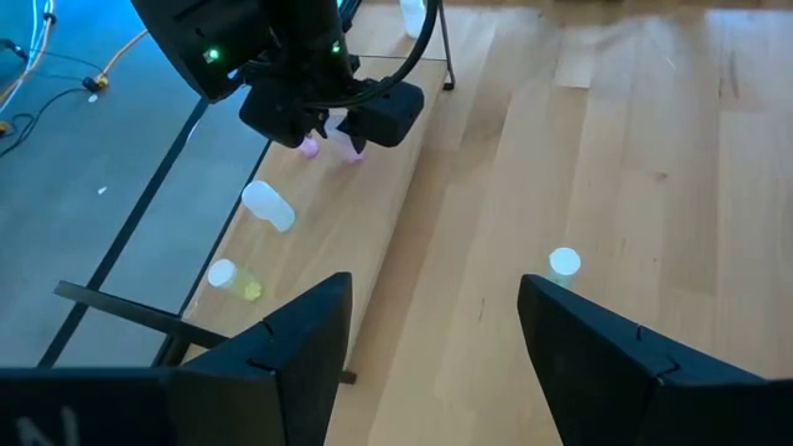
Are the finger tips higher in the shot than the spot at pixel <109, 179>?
no

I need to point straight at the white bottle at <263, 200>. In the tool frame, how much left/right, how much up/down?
15.1 centimetres left and 5.9 centimetres down

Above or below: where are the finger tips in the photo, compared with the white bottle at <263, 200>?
below

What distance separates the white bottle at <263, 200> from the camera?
41.0 centimetres

